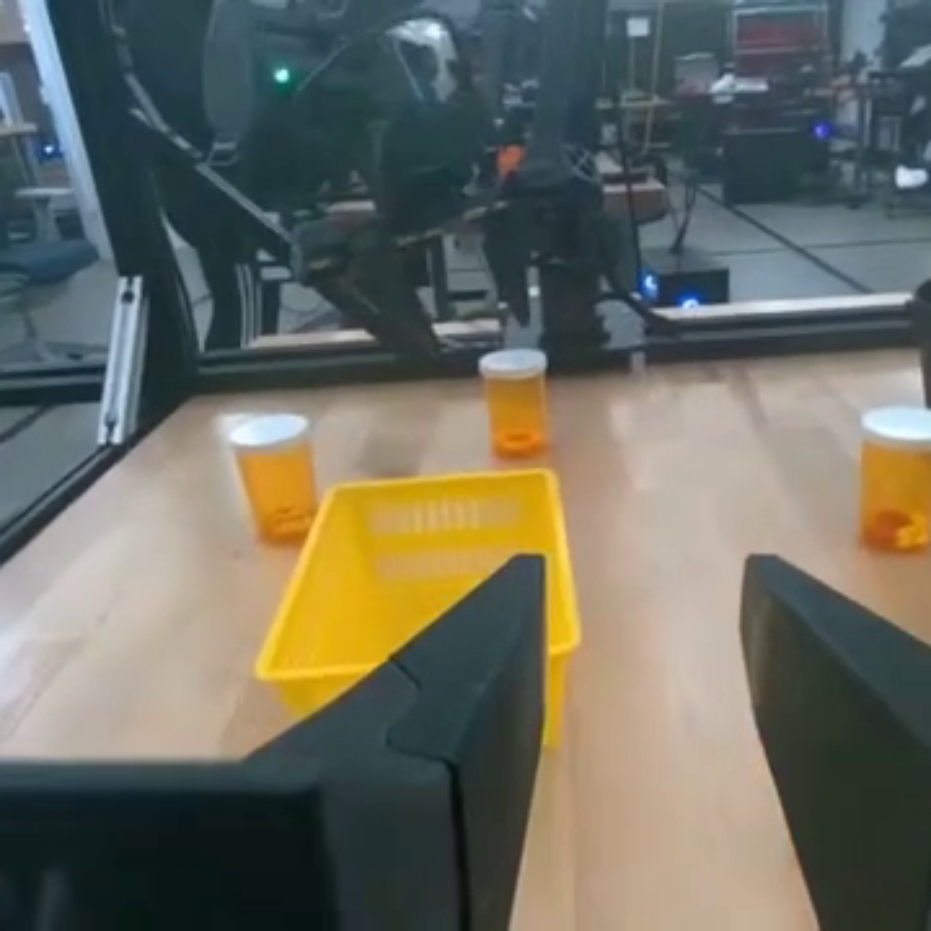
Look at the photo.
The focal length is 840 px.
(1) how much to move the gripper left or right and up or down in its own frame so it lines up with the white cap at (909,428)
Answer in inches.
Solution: 6.2in to the right and 2.9in down
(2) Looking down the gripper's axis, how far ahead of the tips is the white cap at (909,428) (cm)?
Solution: 30.9cm
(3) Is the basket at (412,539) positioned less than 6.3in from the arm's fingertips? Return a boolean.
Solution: false
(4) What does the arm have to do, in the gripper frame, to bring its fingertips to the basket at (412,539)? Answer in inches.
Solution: 3.5in to the left, 4.8in down and 11.0in forward
